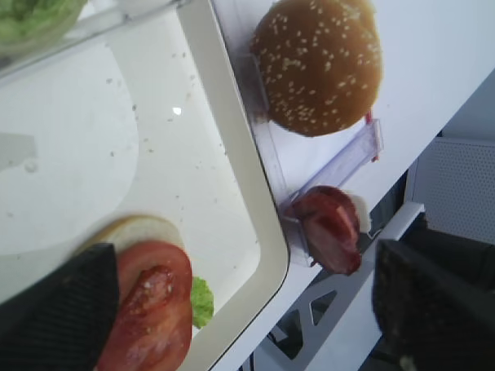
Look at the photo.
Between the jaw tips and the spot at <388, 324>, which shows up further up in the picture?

the jaw tips

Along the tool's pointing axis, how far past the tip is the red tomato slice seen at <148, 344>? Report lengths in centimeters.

7.8

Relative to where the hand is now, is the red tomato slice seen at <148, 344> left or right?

left

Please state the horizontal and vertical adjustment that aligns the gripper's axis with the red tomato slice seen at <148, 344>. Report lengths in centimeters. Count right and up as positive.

[-5.5, -10.4]

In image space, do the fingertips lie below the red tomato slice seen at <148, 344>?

no

